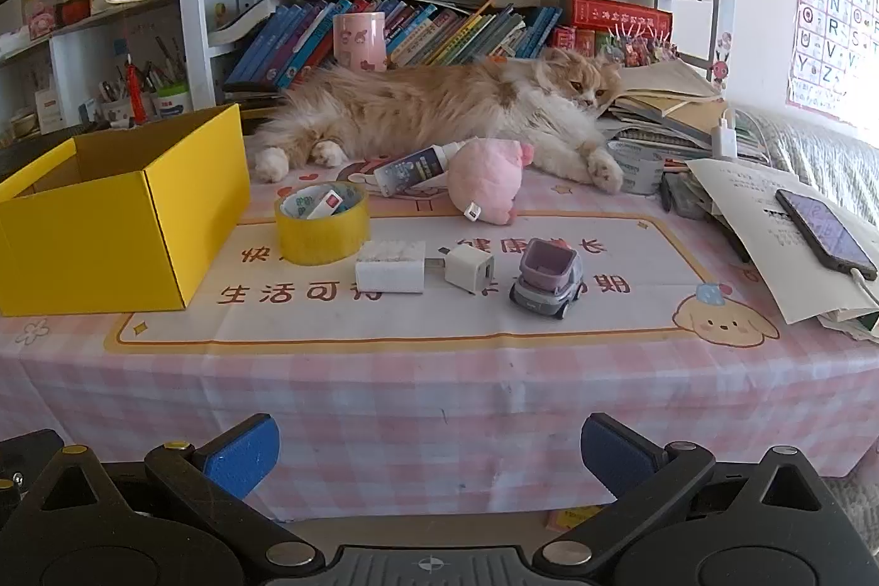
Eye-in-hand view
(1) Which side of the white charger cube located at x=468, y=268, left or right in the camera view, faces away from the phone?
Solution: Left
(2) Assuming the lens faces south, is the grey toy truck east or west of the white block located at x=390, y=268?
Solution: West
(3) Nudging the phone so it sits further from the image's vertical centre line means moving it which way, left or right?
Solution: Right
